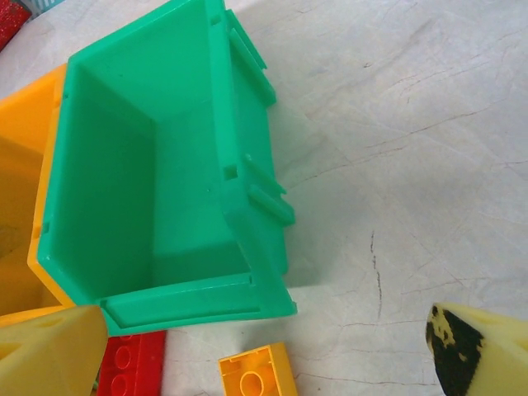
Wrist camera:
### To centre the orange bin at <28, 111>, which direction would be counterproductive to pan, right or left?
Right

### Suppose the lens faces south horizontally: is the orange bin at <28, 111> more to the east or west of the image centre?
East

